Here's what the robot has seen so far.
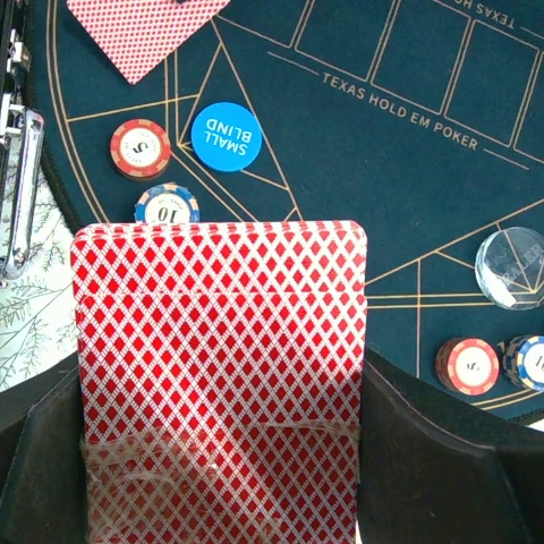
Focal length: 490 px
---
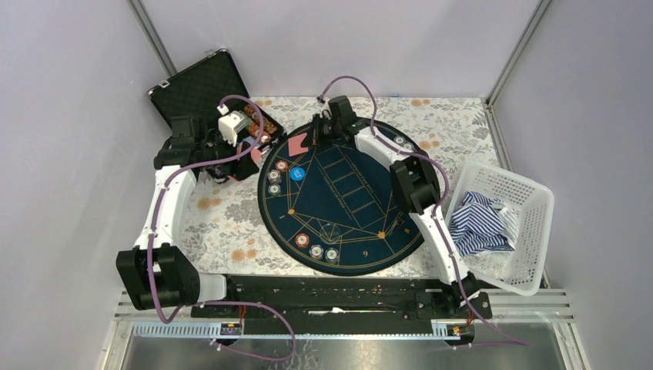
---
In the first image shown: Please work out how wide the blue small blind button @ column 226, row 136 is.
approximately 2 inches
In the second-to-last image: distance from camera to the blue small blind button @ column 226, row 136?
approximately 14 inches
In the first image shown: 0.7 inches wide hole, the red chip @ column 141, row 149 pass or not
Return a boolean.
false
